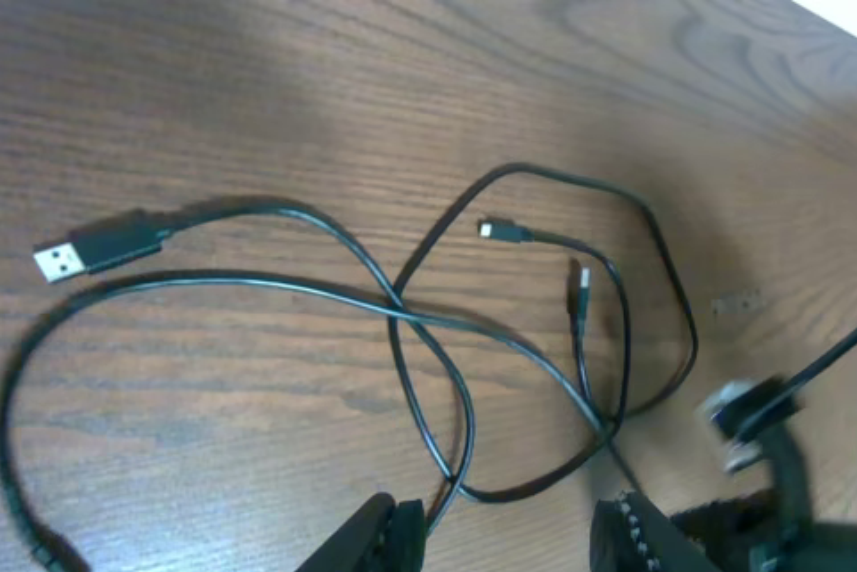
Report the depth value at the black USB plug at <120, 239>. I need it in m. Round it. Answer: 0.23 meters
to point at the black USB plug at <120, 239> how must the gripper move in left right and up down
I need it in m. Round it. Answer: 0.15 meters to the left; 0.00 meters up
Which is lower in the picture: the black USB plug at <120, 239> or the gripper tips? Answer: the gripper tips
